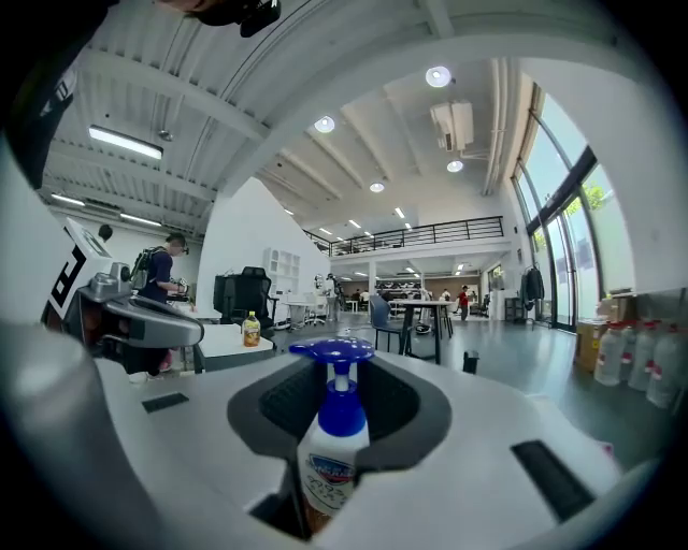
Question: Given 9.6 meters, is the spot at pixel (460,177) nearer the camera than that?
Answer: Yes

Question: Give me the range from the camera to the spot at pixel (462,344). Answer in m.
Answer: 2.238 meters

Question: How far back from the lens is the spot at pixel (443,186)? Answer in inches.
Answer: 215.9 inches

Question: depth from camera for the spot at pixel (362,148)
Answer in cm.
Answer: 508.9 centimeters

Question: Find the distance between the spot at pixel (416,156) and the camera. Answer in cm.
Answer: 483.7 centimeters

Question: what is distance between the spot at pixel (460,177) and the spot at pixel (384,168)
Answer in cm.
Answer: 313.4 centimeters

